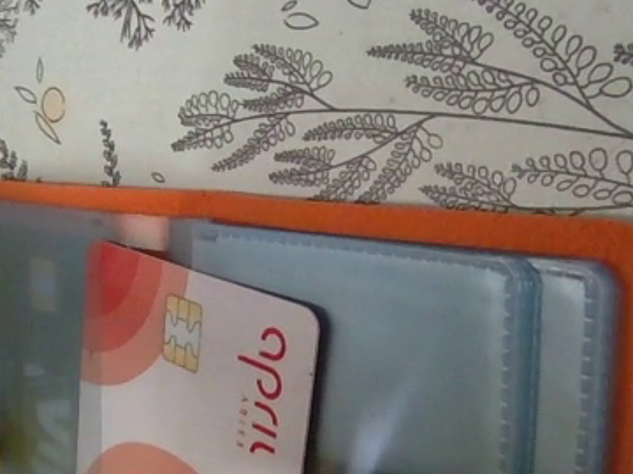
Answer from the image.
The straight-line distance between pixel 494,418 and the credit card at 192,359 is 4.8 cm.
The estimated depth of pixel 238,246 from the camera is 10.6 cm.
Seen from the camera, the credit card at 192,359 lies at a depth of 10.8 cm.
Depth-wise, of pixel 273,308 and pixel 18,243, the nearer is pixel 273,308.
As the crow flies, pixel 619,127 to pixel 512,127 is 1.3 cm.
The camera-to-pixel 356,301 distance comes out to 9.5 cm.
